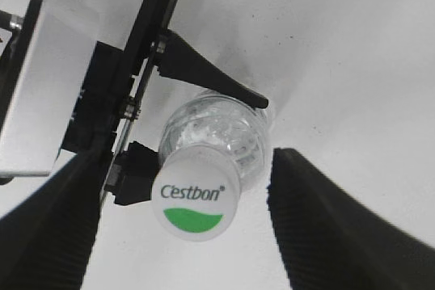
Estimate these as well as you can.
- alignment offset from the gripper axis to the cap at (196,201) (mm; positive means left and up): (-4, -15)
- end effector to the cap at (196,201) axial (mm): 9
